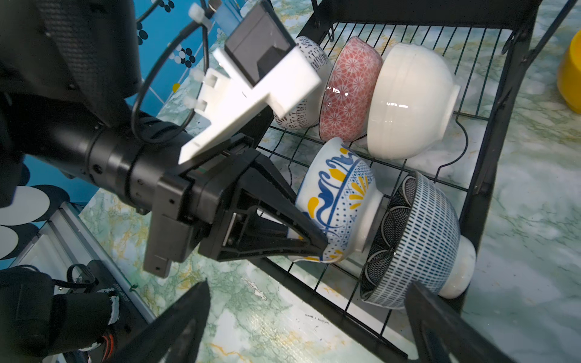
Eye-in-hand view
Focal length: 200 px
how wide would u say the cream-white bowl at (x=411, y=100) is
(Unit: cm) ~8 centimetres.
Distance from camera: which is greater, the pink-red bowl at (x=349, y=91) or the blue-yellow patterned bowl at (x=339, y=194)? The pink-red bowl.
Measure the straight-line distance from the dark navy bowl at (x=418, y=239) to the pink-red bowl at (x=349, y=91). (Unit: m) ~0.14 metres.
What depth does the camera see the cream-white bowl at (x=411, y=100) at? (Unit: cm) ~18 centimetres.
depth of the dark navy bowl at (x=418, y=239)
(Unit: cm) ~13 centimetres.
